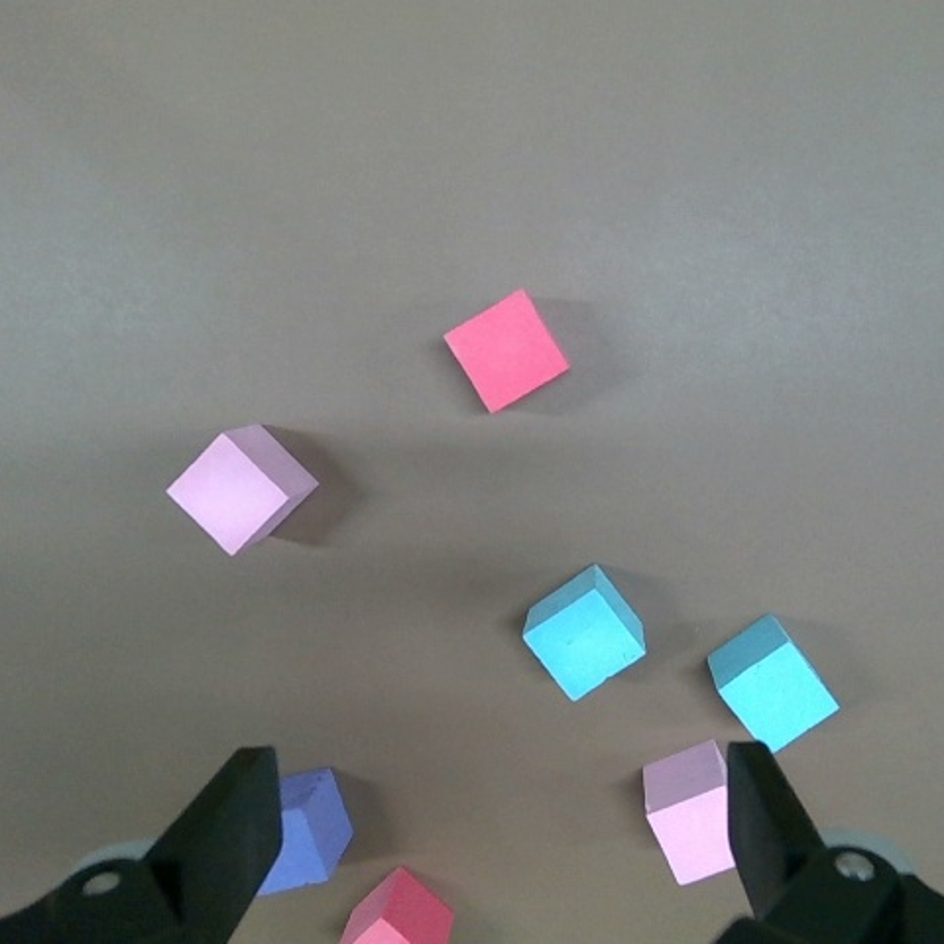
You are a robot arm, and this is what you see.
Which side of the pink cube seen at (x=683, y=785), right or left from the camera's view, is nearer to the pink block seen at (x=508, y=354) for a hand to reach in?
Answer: Left
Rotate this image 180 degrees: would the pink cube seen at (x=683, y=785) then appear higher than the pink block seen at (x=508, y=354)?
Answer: Yes
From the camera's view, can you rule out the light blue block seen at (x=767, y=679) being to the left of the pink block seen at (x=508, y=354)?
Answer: Yes
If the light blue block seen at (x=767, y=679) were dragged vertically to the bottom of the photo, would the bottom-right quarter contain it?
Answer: Yes
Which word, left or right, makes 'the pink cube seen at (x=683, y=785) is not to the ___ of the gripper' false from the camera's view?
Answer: Right
